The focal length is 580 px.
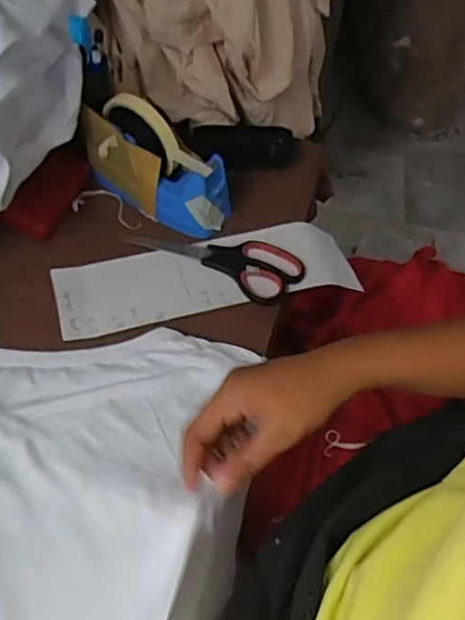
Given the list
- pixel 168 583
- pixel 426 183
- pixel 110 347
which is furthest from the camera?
pixel 426 183

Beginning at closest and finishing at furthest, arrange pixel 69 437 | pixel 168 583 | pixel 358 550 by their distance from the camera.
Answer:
pixel 358 550, pixel 168 583, pixel 69 437

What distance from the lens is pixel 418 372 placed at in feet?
1.254

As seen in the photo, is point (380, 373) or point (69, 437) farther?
point (69, 437)

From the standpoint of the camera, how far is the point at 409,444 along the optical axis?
1.317ft

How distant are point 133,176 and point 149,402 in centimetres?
23.0

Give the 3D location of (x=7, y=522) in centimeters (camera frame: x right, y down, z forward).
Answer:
(-16.1, 15.3, 42.4)

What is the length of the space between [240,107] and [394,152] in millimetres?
1223

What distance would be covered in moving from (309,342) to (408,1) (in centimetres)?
106.8

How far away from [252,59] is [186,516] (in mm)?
437

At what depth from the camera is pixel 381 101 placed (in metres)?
1.769

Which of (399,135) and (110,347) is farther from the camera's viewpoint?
(399,135)

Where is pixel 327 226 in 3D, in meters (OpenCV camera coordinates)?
(0.277, -0.243, 1.693)

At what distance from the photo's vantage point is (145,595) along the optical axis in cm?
37.5

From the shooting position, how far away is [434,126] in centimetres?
183.6

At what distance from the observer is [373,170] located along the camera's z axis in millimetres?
1728

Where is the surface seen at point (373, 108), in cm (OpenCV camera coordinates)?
(43.4, -61.7, 178.2)

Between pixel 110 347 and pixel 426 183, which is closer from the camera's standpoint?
pixel 110 347

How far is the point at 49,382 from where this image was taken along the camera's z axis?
0.498 m

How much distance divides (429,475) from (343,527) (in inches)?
2.43

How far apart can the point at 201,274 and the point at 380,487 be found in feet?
0.912

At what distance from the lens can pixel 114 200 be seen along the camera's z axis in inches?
24.02

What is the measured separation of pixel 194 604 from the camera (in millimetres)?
415
